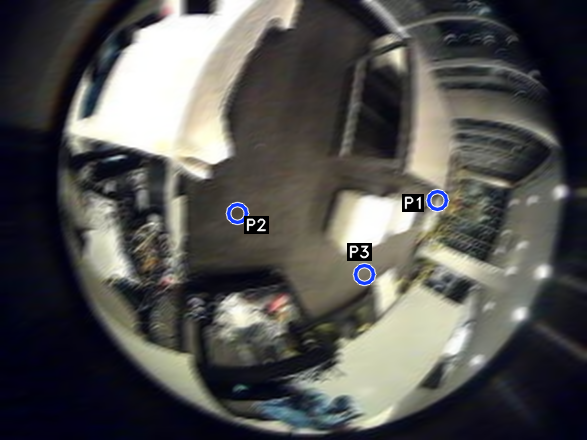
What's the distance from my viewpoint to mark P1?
3.22 meters
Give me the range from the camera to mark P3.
2.20 meters
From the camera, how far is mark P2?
0.94 meters
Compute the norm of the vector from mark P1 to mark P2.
4.83 meters
